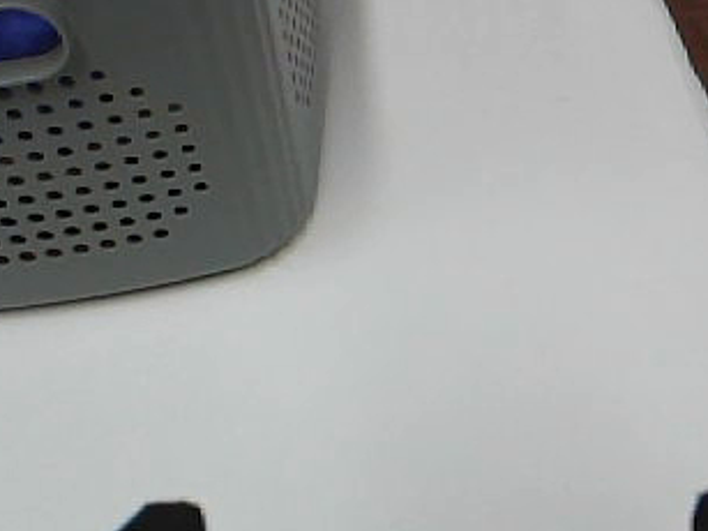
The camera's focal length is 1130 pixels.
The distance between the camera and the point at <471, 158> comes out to 51.7 cm.
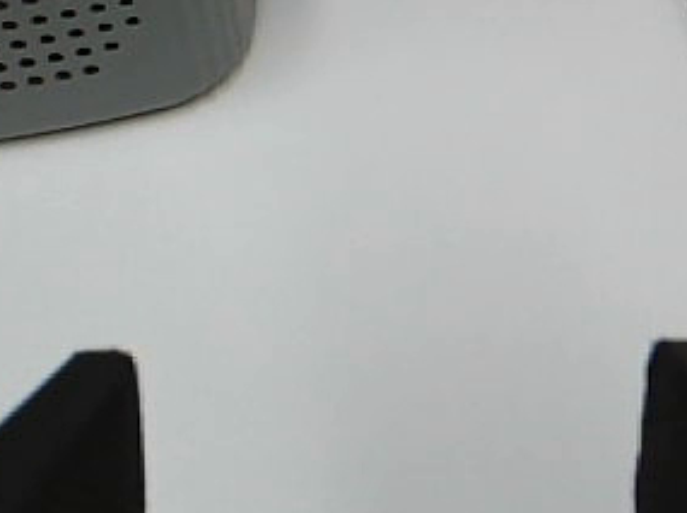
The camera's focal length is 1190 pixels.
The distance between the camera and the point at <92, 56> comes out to 44.3 cm.
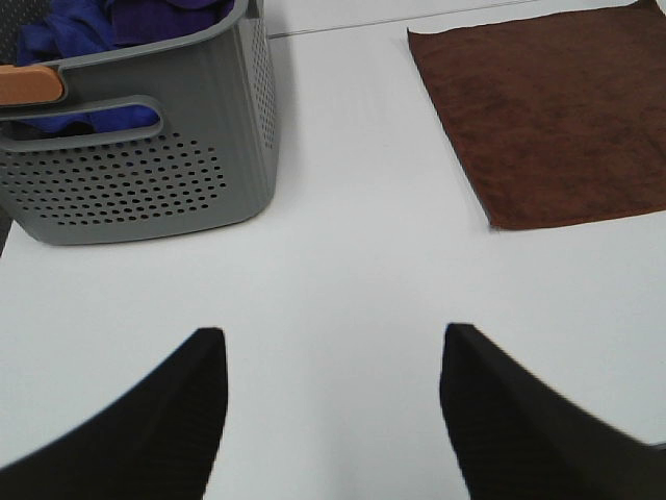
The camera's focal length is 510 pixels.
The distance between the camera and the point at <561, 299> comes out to 40.6 cm.
